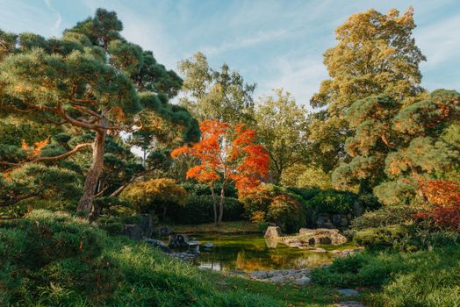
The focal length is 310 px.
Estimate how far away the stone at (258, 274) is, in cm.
740.6
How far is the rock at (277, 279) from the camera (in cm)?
677.7
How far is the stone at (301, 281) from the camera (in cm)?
653.1
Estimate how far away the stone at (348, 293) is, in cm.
544.9
